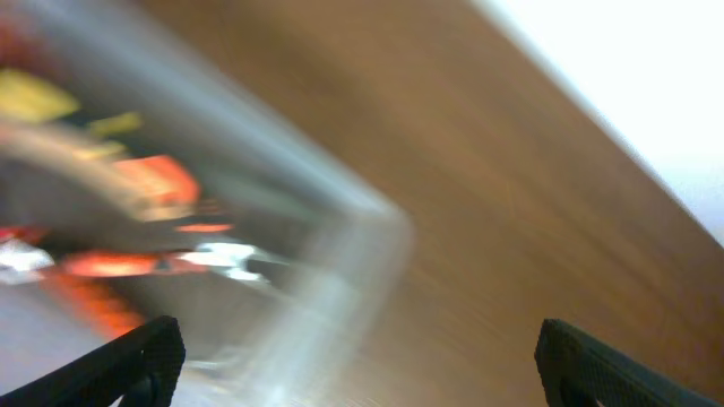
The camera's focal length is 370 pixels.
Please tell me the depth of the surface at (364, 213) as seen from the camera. 298 millimetres from the camera.
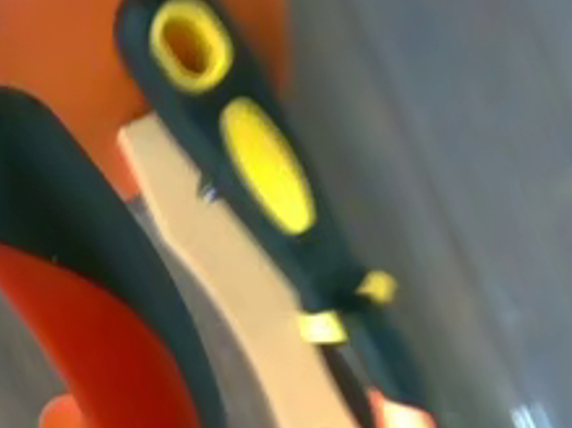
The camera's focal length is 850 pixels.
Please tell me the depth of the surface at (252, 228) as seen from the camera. 216 millimetres from the camera.
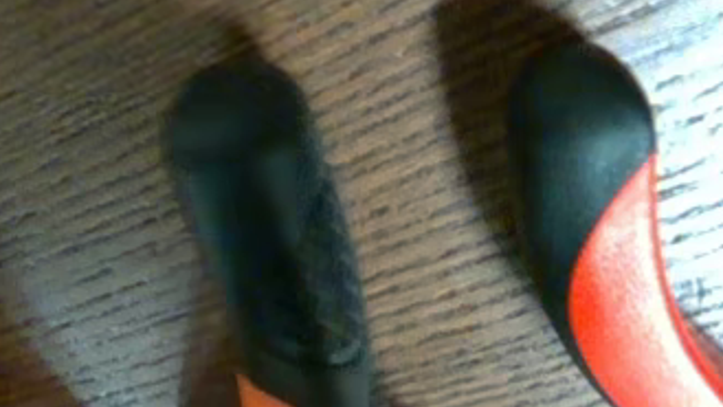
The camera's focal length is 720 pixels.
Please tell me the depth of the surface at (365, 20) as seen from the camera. 66 millimetres from the camera.
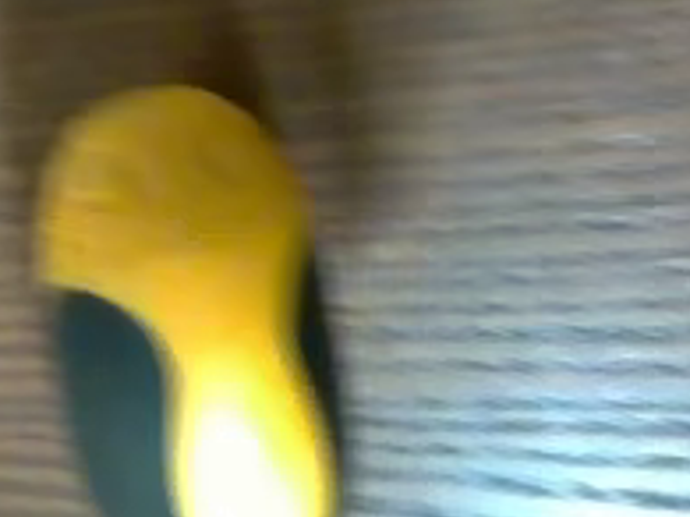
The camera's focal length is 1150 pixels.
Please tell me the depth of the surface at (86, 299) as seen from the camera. 109 millimetres from the camera.
